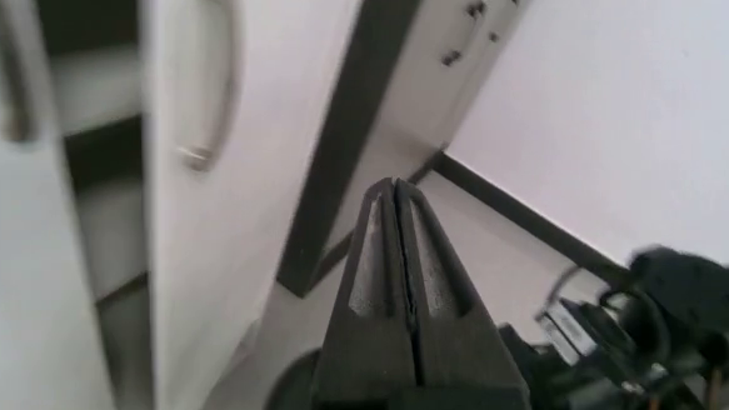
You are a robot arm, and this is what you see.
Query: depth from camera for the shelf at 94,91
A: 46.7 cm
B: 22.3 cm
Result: B
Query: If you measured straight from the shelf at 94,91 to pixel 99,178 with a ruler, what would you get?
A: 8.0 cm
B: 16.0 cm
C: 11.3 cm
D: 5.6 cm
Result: D
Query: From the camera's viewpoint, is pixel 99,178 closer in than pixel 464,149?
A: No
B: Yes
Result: B
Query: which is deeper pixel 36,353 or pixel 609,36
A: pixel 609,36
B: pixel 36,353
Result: A
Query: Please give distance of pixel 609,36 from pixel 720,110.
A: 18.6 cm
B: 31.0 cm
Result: B
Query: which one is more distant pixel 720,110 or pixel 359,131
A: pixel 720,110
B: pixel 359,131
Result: A
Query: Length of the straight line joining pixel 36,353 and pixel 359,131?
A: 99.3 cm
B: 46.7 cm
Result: B
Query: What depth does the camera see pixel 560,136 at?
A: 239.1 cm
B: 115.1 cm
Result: B
